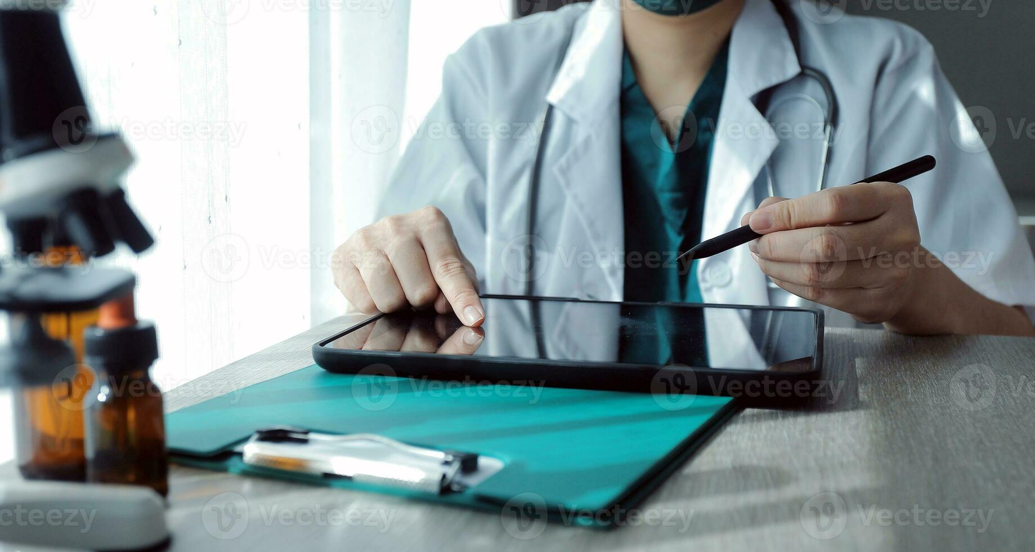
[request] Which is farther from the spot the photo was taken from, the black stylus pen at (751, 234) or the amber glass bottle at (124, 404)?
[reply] The black stylus pen.
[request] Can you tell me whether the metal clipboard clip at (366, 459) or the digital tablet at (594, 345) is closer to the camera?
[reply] The metal clipboard clip.
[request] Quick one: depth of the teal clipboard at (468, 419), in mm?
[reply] 478mm.
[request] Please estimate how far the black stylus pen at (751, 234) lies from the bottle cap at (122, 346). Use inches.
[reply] 15.3in.
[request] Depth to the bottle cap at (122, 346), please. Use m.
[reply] 0.367m.
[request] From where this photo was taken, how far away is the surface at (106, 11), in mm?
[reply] 740mm.
